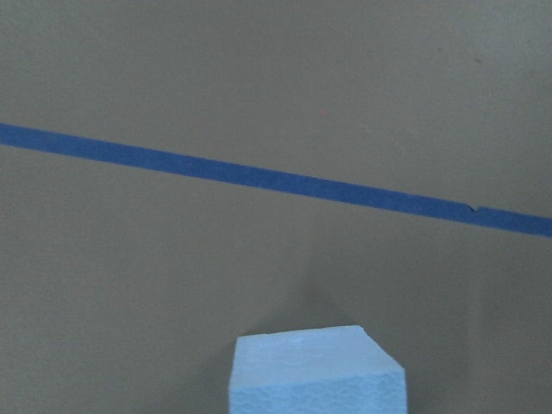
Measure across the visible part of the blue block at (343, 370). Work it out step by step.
Real span ≈ 5.9 cm
Opposite edges: (233, 370), (403, 370)
Span in pixels = 403 - 233 = 170 px
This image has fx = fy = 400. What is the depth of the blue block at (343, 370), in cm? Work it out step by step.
Distance = focal length · real span / span in pixels = 400 · 5.9 / 170 = 13.9 cm
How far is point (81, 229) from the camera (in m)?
0.193
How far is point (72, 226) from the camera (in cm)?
19.3
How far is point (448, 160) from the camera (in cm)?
20.1
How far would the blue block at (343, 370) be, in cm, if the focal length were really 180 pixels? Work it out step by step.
Distance = focal length · real span / span in pixels = 180 · 5.9 / 170 = 6.2 cm
